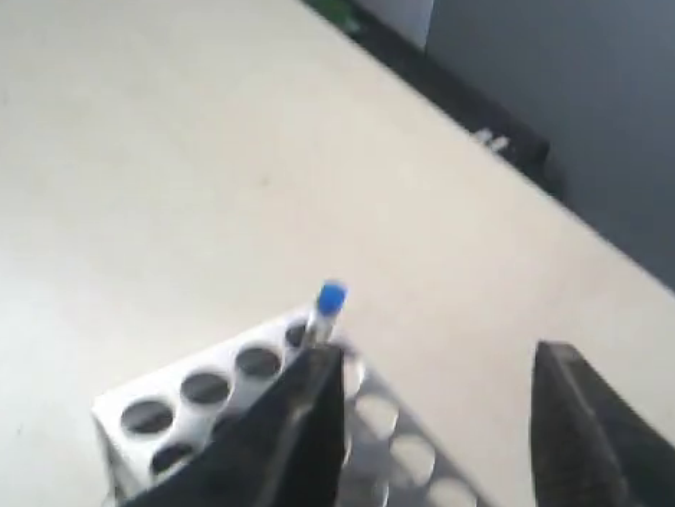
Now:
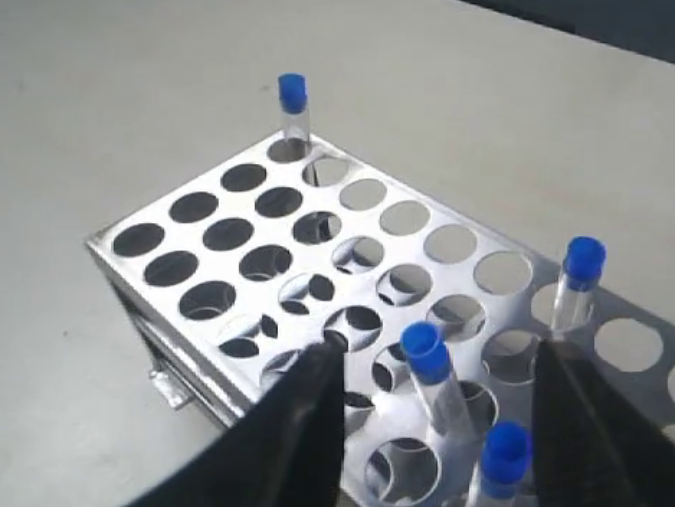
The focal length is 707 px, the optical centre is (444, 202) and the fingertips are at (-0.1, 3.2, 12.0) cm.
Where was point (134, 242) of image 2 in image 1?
[142, 421]
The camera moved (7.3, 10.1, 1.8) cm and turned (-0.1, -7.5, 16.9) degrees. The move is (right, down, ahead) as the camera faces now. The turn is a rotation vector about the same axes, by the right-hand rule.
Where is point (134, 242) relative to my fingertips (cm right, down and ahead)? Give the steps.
Match in image 1: (142, 421)
Lens distortion: small
With the camera's turn undone = (142, 421) rotated by (0.1, 7.5, -16.9) degrees = (317, 473)
Parallax in y = 473 − 242 = 231 px
Pixels from centre = 473 − 202 = 271 px
Depth = (focal length × move down − pixels from centre × move ahead) / parallax = (707 × 10.1 − 271 × 1.8) / 231 = (7140.7 − 487.8) / 231 = 6652.9 / 231 = 28.8 cm
Right of the camera = (x − centre x) × depth / focal length = (134 − 444) × 28.8 / 707 = -12.6 cm
Down from the camera = (y − centre y) × depth / focal length = (242 − 202) × 28.8 / 707 = 1.6 cm
From the fingertips = (right, down, depth) − fingertips = (-12.6, 1.6, 28.8) − (-0.1, 3.2, 12.0) = (-12.5, -1.6, 16.8) cm
If I closed now, would that point be between the fingertips? no
